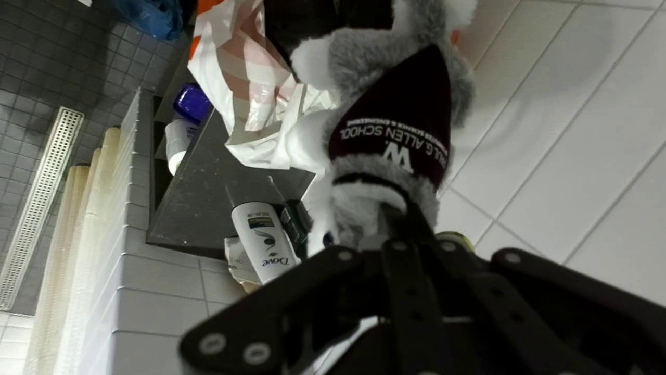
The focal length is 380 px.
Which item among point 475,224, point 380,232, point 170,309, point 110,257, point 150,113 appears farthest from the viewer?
point 150,113

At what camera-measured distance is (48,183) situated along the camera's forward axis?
133.8cm

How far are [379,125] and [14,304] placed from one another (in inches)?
75.44

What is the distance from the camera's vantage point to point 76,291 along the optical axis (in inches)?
26.28

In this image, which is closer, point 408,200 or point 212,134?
point 408,200

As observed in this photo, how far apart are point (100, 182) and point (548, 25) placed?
40.19 inches

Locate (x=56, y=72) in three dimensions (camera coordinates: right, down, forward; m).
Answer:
(-0.872, -0.361, 1.201)

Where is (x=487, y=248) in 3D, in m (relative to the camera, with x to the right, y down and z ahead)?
(0.164, 0.065, 0.407)

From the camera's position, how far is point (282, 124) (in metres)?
0.435

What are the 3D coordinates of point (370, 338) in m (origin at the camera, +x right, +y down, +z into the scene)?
(0.008, 0.035, 0.088)

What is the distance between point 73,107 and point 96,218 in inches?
24.84

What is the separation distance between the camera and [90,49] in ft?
3.961

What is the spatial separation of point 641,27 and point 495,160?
0.569 feet

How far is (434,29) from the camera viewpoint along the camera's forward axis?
17.7cm

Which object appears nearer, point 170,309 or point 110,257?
point 170,309

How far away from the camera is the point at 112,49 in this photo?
1.229 m

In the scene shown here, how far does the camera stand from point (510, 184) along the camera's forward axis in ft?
1.339

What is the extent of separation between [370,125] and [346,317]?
0.277ft

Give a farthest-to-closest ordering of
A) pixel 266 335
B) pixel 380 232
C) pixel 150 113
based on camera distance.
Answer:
1. pixel 150 113
2. pixel 380 232
3. pixel 266 335

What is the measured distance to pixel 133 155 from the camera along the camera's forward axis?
84.8cm

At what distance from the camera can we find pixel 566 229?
0.355 meters

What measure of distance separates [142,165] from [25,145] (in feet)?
2.454

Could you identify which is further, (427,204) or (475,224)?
(475,224)
